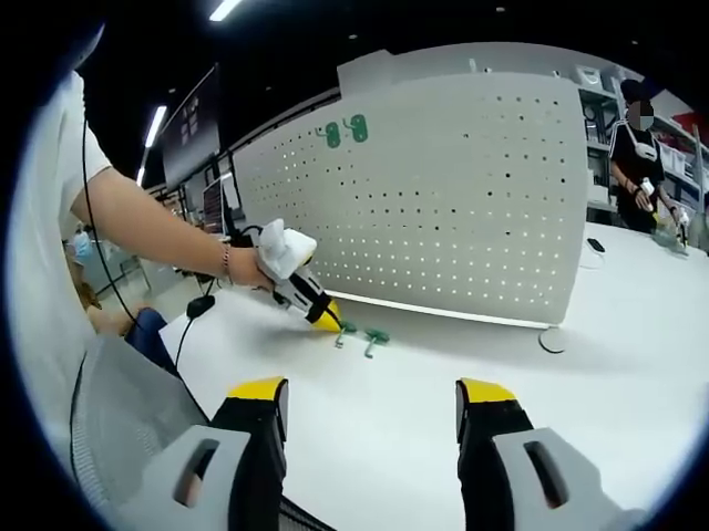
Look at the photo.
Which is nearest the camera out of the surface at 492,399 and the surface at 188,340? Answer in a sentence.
Measured from the camera, the closer of the surface at 492,399 and the surface at 188,340 is the surface at 492,399.

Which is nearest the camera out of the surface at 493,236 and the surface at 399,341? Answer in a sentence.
Measured from the camera, the closer of the surface at 493,236 and the surface at 399,341 is the surface at 493,236.

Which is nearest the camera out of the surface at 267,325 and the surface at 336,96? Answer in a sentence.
Measured from the camera, the closer of the surface at 267,325 and the surface at 336,96 is the surface at 267,325.

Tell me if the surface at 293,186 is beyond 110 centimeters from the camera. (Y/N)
N

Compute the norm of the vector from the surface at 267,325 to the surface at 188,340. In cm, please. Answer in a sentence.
The straight-line distance between the surface at 267,325 and the surface at 188,340 is 21.6 centimeters.

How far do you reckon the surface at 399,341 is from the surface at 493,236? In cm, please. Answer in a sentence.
Between the surface at 399,341 and the surface at 493,236, the distance is 20.9 centimeters.

